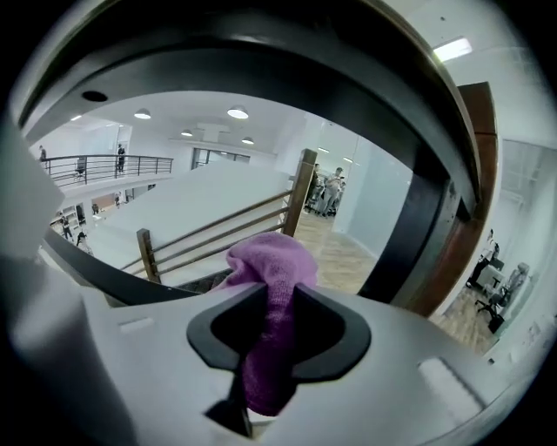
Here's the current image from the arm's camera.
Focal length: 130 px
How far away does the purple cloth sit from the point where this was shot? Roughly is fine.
about 0.1 m
